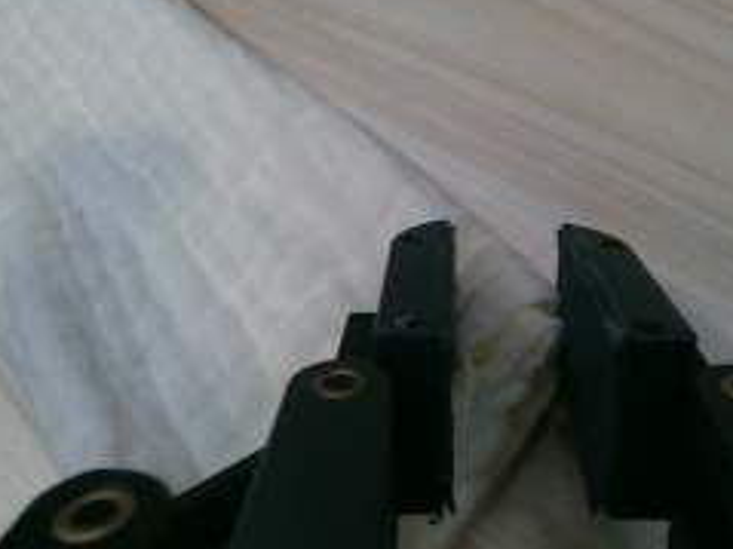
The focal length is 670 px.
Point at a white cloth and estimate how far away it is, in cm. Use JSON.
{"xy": [151, 207], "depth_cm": 11.3}
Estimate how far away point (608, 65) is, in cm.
14.1
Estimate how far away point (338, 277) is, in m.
0.096
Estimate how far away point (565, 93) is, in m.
0.138
